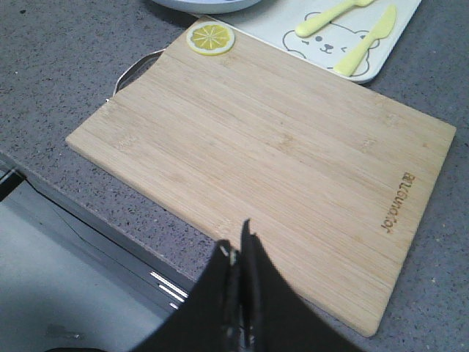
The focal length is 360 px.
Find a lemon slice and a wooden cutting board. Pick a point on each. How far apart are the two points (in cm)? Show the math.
Lemon slice: pixel (209, 38), depth ≈ 44.1 cm
Wooden cutting board: pixel (246, 132), depth ≈ 37.4 cm
Gap across the image ≈ 12.8 cm
Depth gap = 44.1 - 37.4 = 6.7 cm
Distance = sqrt(gap across the image^2 + depth gap^2) = sqrt(12.8^2 + 6.7^2) = 14.4 cm
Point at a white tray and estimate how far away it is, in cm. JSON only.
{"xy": [271, 21], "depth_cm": 48.9}
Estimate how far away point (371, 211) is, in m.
0.329
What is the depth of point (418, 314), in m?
0.300
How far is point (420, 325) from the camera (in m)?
0.295
